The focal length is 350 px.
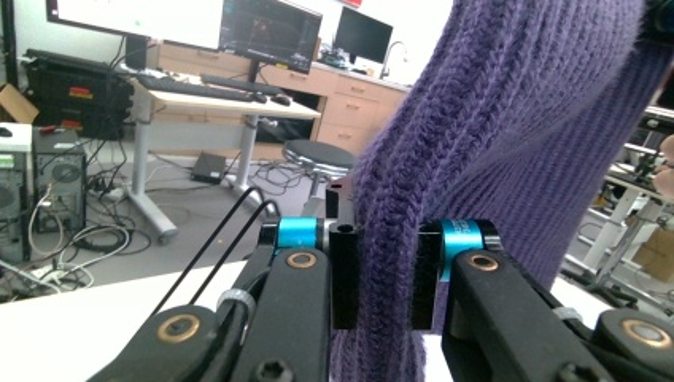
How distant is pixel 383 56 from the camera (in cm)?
351.2

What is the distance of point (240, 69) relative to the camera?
2448 mm

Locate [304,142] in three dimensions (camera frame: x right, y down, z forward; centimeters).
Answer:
(-13.7, -20.0, 143.6)

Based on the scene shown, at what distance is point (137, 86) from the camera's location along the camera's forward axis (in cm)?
129.7

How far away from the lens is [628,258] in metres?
2.67

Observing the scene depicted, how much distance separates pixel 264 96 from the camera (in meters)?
1.65

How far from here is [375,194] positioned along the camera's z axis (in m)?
0.08

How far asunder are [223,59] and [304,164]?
1.53 metres

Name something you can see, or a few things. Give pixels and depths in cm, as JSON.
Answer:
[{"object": "knit", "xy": [390, 263], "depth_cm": 8.1}]

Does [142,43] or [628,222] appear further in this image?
[628,222]

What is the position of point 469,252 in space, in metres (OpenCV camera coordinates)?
(0.029, 0.013, 0.075)

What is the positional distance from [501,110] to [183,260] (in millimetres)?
1581

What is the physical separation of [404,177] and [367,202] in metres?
0.01

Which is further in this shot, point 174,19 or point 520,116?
point 174,19

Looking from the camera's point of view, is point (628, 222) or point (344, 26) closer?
point (628, 222)

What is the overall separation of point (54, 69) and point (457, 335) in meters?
2.80

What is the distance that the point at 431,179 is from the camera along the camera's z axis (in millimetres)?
81

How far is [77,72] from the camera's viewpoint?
2.15 metres
